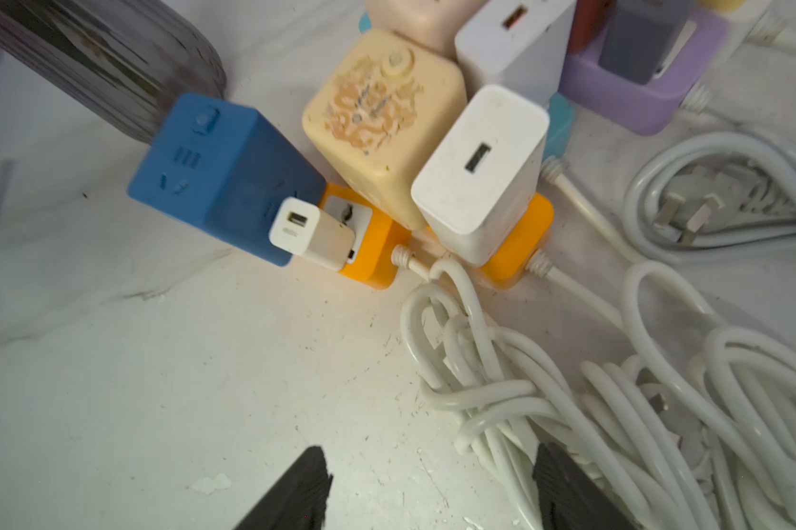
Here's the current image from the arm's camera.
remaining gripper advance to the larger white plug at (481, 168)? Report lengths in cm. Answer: Approx. 6.4 cm.
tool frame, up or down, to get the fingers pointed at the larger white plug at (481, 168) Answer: Move the gripper up.
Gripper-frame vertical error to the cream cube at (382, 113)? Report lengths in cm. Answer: The up/down offset of the cream cube at (382, 113) from the tool axis, in the end effector's frame, is 8.7 cm up.
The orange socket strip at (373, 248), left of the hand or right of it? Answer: I'm going with left.
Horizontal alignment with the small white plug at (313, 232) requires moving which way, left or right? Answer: left
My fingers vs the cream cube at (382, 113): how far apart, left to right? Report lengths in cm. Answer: 2.0 cm to the left.
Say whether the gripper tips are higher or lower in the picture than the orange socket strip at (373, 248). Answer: In the picture, the gripper tips appear lower than the orange socket strip at (373, 248).
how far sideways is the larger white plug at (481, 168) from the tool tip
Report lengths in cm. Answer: 1.9 cm to the right, approximately.
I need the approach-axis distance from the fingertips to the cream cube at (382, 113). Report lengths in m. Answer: The cream cube at (382, 113): 0.084 m.
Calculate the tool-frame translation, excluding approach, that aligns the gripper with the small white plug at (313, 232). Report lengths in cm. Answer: You'd move 5.8 cm to the left and 3.7 cm up.
